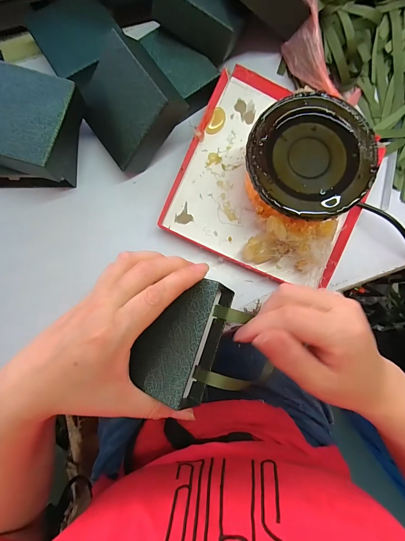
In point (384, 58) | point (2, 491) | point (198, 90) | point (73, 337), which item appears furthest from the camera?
point (384, 58)

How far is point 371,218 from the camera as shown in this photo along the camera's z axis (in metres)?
0.33

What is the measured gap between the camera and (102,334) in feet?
0.64

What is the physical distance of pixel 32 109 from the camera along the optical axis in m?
0.27

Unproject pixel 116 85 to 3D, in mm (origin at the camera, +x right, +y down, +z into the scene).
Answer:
(-85, -184, 275)

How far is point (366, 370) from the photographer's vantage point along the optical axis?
199 millimetres

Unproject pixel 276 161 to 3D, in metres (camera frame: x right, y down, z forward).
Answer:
(0.068, -0.101, 0.262)

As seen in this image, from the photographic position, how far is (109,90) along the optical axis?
11.19 inches

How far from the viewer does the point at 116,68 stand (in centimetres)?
26.8

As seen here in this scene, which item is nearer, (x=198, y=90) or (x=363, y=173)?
(x=363, y=173)

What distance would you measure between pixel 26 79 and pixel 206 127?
0.18 m

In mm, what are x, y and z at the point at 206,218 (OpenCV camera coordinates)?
(5, -60, 325)

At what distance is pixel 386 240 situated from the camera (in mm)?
336

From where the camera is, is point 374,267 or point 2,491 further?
point 374,267

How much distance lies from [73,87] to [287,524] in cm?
40.0

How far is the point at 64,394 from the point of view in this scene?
0.20 metres

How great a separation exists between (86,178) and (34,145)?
7.9 centimetres

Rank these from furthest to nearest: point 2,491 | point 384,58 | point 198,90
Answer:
1. point 384,58
2. point 198,90
3. point 2,491

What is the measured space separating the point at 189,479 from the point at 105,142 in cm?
33.1

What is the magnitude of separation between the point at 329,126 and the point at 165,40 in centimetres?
21.3

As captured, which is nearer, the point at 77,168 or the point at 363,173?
the point at 363,173

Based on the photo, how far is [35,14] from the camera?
0.33 meters

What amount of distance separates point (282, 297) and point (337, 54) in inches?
12.10
